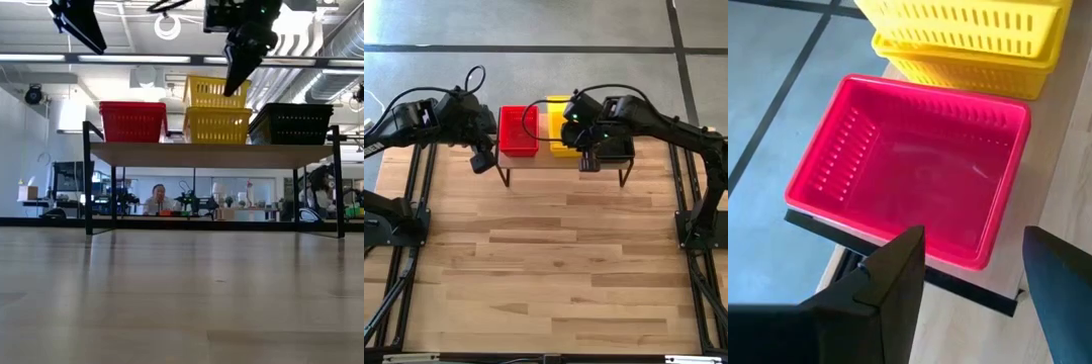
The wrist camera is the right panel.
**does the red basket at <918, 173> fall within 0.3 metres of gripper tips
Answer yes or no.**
Yes

